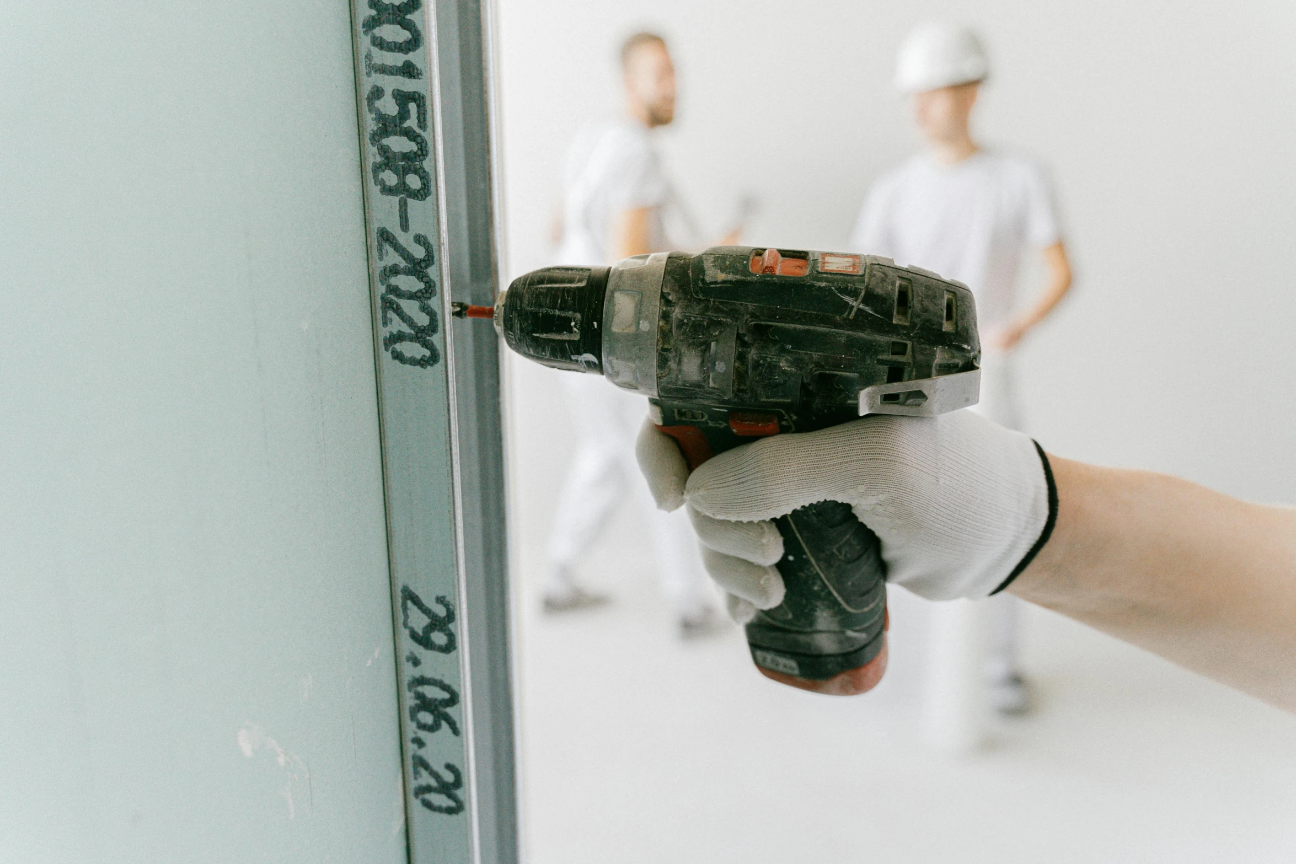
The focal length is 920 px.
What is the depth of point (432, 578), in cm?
95.1
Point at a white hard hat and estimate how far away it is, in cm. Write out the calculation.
Position in the image: (940, 58)
Edge pixels: (896, 66), (984, 51)
Apparent size = sqrt((984 - 896)**2 + (66 - 51)**2) = 89 px
Actual size ~ 22.8 cm
Depth = focal length * actual size / apparent size = 920 * 22.8 / 89 = 235.7 cm
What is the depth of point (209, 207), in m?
0.770
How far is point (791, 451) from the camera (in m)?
1.047
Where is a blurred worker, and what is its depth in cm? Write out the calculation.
Position in the image: (976, 251)
Edge pixels: (950, 28), (1007, 713)
Apparent size = sqrt((1007 - 950)**2 + (713 - 28)**2) = 687 px
Actual size ~ 176.7 cm
Depth = focal length * actual size / apparent size = 920 * 176.7 / 687 = 236.6 cm
